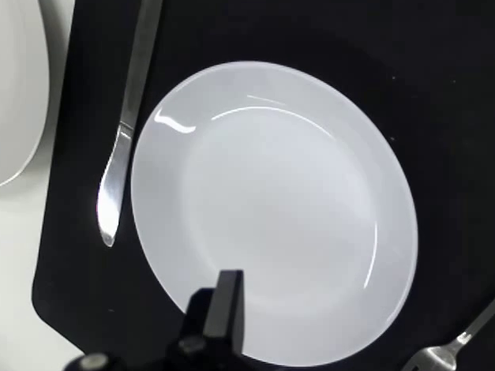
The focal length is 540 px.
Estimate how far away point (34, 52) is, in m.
0.365
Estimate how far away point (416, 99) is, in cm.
27.5
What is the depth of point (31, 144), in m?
0.388
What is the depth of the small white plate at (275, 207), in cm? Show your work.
True size ≈ 18.8 cm
Edges: (147, 120), (404, 302)
Size in pixels = √((404 − 147)² + (302 − 120)²) = 315 px
Distance = focal length × true size / size in pixels = 540 × 18.8 / 315 = 32.2 cm
